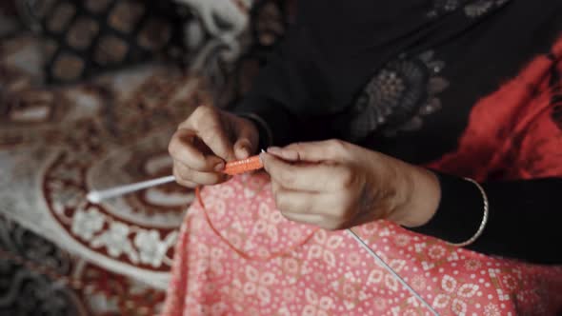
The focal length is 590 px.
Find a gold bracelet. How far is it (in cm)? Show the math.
Pixel: (483, 218)
Edges: (470, 244), (483, 187)
Size in the image = sqrt((483 - 470)^2 + (244 - 187)^2) = 58 px
Physical size: about 6.0 cm
Distance from the camera = focal length * physical size / size in the image = 590 * 6.0 / 58 = 61.0 cm
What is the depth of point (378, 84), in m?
0.80
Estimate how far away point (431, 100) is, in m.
0.74
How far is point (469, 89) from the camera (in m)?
0.72
